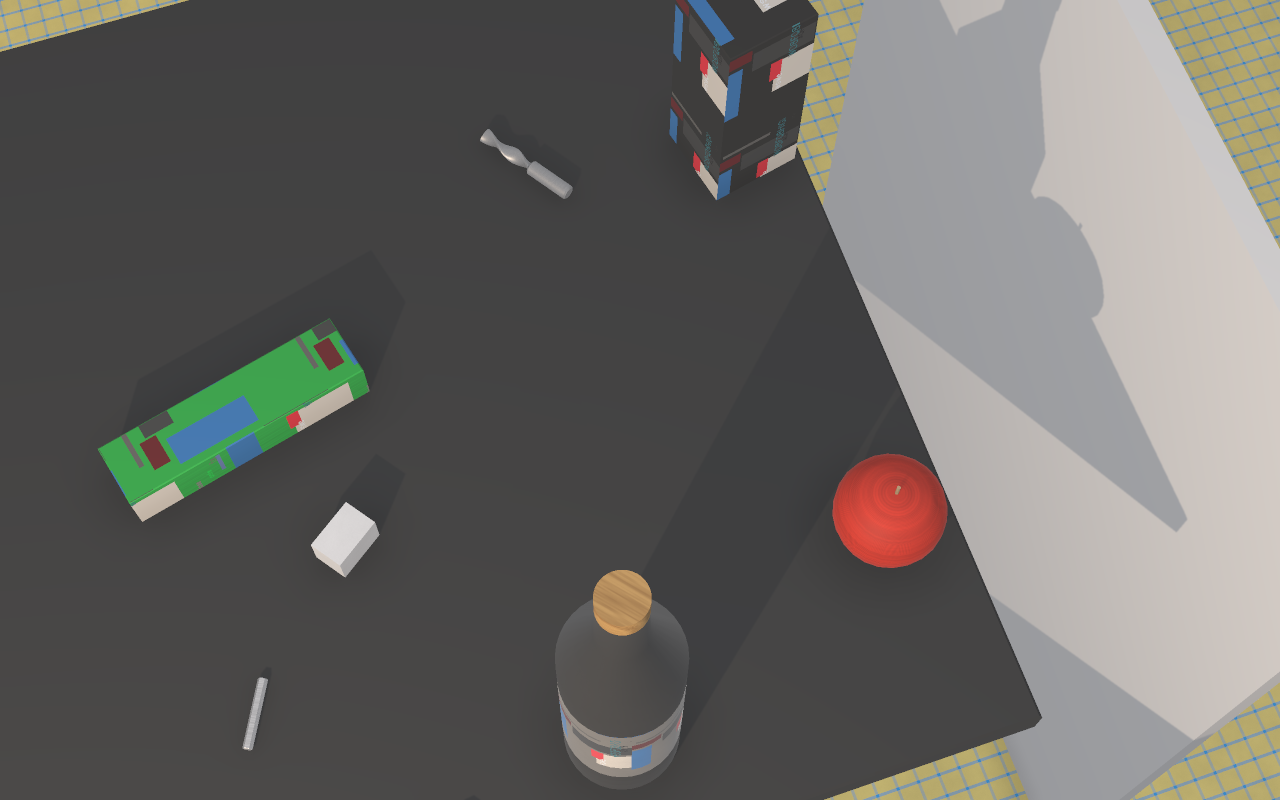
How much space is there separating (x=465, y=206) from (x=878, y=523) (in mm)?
393

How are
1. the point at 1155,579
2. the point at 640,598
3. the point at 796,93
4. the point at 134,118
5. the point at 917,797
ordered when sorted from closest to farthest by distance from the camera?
the point at 640,598
the point at 796,93
the point at 134,118
the point at 1155,579
the point at 917,797

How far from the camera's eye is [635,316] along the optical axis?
1.365 m

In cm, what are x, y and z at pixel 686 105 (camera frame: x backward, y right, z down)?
(-135.3, 3.3, -20.9)

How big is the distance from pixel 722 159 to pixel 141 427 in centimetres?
44.2

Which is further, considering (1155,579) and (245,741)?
(1155,579)

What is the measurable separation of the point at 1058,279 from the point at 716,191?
0.332 m

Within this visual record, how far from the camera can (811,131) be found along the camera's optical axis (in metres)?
2.440

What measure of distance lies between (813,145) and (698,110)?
1119mm

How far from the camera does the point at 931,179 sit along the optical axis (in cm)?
178.8

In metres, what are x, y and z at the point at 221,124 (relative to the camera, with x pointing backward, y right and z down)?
(-1.422, -0.312, -0.206)

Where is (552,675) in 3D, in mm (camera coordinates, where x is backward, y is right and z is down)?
(-1263, -58, 182)

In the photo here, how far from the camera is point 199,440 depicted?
50.55 inches

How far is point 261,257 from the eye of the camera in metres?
1.380

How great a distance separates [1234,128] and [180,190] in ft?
5.025

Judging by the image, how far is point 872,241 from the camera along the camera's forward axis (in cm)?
204.1

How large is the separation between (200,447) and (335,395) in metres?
0.098

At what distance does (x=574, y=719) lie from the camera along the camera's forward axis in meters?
1.104

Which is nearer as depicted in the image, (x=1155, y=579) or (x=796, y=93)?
(x=796, y=93)

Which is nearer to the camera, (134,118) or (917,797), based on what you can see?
(134,118)

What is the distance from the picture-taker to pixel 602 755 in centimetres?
114.7

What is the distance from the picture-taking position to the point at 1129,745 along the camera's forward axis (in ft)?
5.676

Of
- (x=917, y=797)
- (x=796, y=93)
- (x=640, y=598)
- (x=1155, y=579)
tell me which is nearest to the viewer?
(x=640, y=598)
